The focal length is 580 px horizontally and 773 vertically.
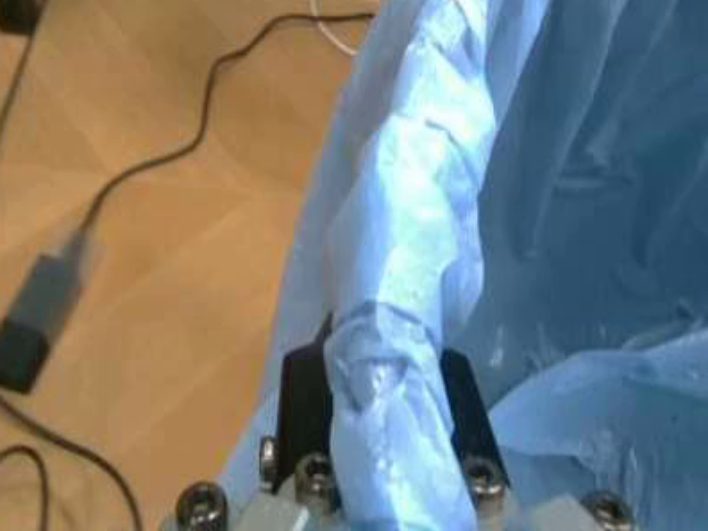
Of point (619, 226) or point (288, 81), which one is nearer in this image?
point (619, 226)

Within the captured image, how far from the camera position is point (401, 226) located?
0.103m

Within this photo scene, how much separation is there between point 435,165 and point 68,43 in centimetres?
97.6

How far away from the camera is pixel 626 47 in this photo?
0.190m

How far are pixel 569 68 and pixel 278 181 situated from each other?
653 mm

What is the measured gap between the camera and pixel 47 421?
598 mm

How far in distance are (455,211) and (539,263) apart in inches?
5.05

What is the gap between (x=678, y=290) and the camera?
217 millimetres

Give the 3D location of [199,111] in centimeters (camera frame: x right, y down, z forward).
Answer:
(-23.3, -17.3, 87.7)

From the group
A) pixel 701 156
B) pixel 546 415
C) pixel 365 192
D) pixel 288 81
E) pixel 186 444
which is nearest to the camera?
pixel 365 192

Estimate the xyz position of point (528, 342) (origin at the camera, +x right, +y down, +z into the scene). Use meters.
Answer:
(0.072, 0.024, 0.241)

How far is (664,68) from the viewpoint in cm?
19.3

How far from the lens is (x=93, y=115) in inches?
33.38

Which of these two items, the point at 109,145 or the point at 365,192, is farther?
the point at 109,145

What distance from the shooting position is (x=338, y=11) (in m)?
1.045

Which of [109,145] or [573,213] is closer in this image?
[573,213]

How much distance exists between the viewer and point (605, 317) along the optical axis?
0.752 feet

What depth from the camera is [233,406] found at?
63.5 centimetres

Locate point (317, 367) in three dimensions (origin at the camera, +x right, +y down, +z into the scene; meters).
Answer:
(-0.007, 0.015, 0.115)

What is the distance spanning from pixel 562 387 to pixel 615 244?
0.044 metres

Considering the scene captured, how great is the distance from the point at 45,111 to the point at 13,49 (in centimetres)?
13.9

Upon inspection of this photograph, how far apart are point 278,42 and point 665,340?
856 millimetres

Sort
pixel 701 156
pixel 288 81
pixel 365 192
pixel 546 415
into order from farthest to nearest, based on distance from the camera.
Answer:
pixel 288 81 > pixel 546 415 > pixel 701 156 > pixel 365 192
